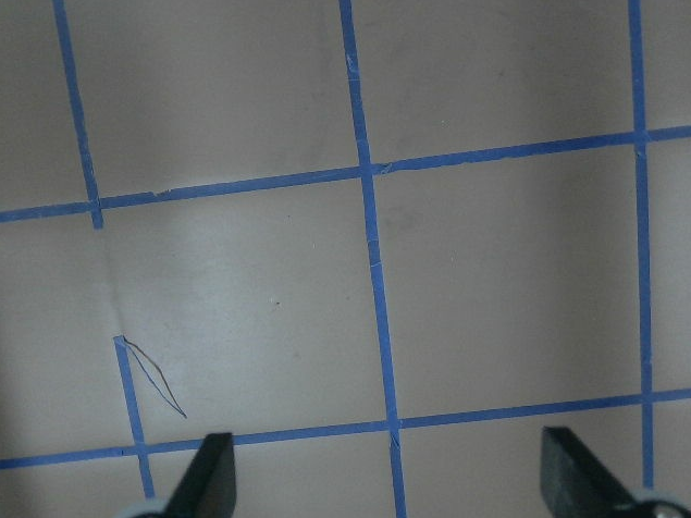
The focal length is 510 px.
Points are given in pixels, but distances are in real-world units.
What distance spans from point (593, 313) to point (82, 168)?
0.48 meters

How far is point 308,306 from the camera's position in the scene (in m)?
0.47

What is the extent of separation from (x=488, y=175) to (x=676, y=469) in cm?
33.8

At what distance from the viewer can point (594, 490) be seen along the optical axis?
11.3cm

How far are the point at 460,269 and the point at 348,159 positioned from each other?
5.53 inches

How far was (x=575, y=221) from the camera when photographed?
44.7cm

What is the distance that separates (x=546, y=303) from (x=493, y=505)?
20.6 cm

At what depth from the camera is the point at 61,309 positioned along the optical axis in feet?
1.55

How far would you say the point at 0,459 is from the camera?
0.50m

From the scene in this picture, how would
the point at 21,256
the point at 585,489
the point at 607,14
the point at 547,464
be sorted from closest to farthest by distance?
the point at 585,489
the point at 547,464
the point at 607,14
the point at 21,256

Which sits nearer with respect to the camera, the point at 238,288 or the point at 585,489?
the point at 585,489

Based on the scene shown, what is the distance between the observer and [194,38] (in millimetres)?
432

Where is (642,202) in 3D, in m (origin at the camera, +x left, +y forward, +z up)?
(-0.261, 0.443, 0.049)

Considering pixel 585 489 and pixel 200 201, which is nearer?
pixel 585 489

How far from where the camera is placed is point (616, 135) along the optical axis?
17.10 inches

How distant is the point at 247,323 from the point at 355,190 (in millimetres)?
158

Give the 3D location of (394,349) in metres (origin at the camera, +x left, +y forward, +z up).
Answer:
(-0.045, 0.470, -0.084)

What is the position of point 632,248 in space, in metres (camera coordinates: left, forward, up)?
(-0.256, 0.449, 0.009)

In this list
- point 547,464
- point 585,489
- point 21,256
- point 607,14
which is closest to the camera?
point 585,489

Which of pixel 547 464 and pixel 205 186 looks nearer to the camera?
pixel 547 464

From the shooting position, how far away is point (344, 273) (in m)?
0.46

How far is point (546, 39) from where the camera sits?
16.68 inches

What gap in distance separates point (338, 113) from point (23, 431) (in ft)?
1.42
